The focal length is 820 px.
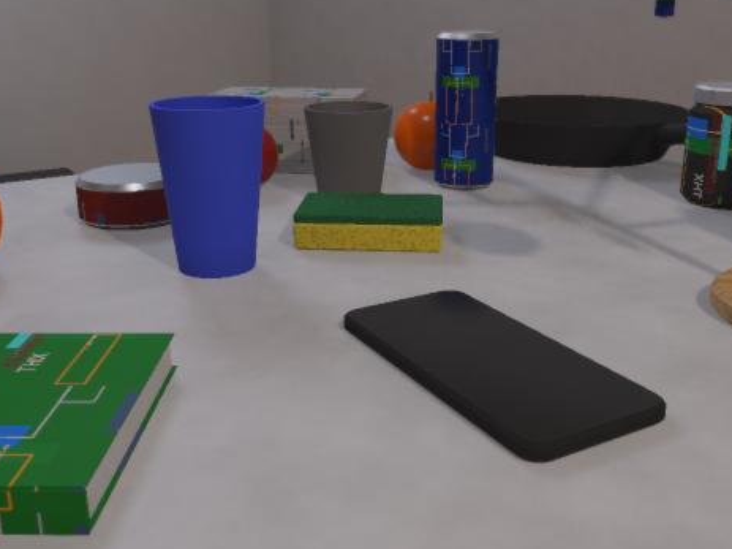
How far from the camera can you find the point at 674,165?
0.82 m

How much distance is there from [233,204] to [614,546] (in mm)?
305

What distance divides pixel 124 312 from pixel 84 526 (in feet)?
0.65

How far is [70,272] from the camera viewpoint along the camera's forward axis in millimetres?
519

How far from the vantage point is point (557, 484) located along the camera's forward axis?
299mm

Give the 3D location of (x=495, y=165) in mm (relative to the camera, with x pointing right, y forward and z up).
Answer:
(130, 823, 110)

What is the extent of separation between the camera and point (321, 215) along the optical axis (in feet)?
1.81

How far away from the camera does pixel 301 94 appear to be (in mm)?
779

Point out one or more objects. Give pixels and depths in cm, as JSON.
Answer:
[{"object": "cup", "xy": [348, 144], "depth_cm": 64.3}, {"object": "can", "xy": [122, 196], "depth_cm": 59.6}]

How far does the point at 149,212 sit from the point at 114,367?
27.4 centimetres

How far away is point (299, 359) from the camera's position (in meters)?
0.40

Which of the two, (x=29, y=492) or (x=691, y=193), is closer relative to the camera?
(x=29, y=492)

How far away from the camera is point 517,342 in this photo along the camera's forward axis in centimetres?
39.6

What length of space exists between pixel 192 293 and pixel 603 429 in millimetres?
257

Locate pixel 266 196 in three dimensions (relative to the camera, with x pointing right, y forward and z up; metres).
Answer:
(-0.086, 0.703, 0.067)

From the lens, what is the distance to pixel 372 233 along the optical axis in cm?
55.2
